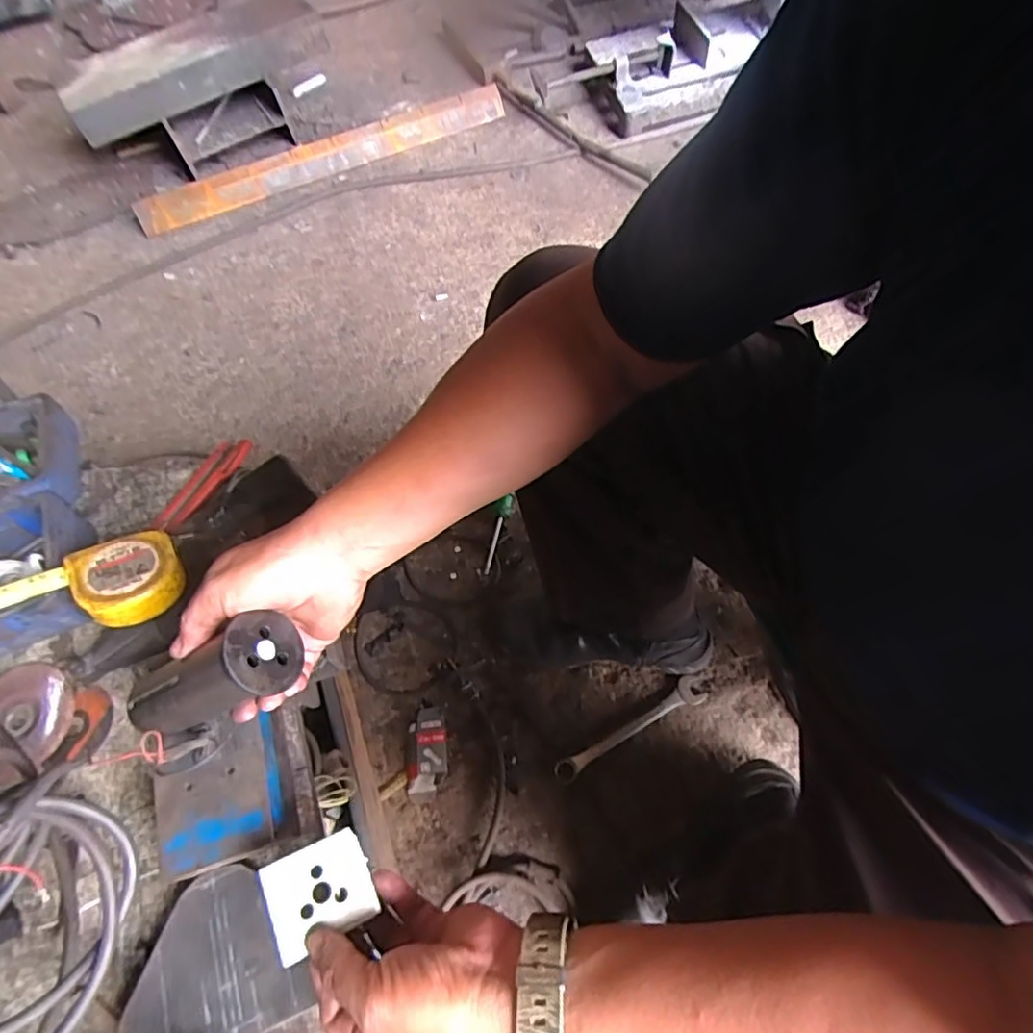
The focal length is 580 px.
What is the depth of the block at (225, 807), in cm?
43.7
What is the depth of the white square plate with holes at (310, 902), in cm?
36.3
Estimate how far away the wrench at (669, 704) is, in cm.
75.1
